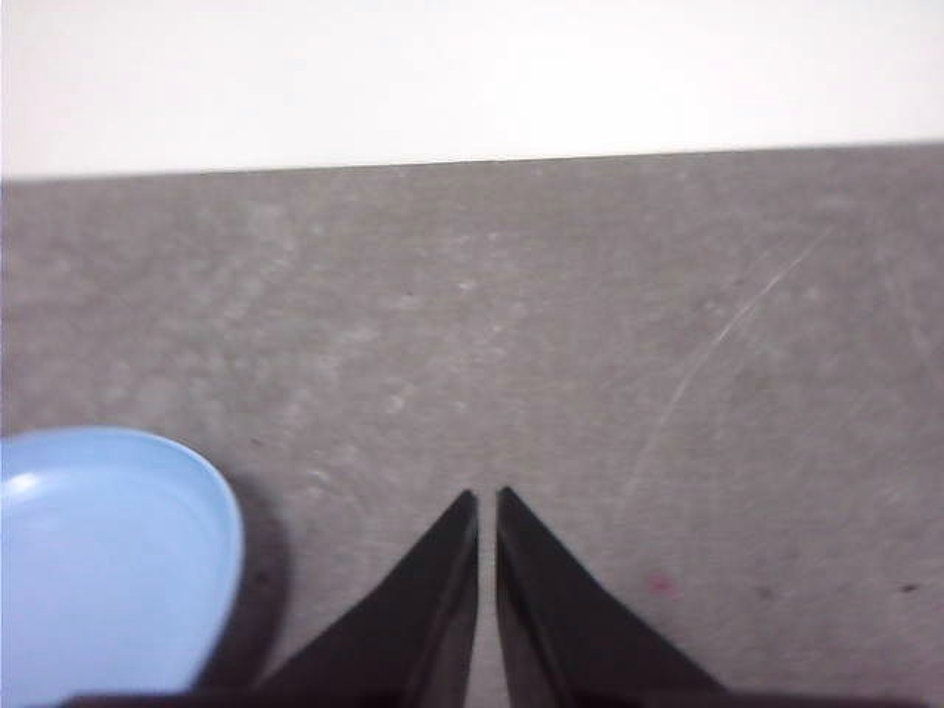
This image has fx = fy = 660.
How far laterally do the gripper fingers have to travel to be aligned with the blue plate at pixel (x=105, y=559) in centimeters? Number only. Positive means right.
-16.1
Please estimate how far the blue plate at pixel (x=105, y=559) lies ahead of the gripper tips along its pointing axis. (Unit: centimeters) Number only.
12.8
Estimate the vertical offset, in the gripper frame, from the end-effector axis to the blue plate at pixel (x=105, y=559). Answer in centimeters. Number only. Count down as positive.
11.2
